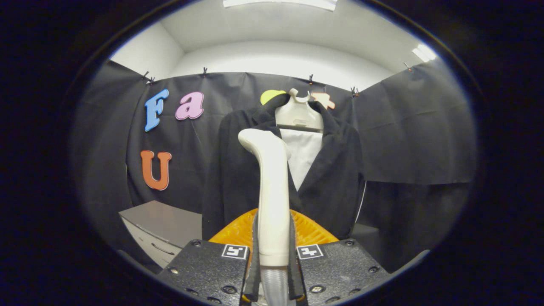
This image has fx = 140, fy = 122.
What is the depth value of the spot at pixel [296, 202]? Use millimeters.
269
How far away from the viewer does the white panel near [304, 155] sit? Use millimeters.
314
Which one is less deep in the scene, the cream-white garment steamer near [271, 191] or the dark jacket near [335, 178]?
cream-white garment steamer
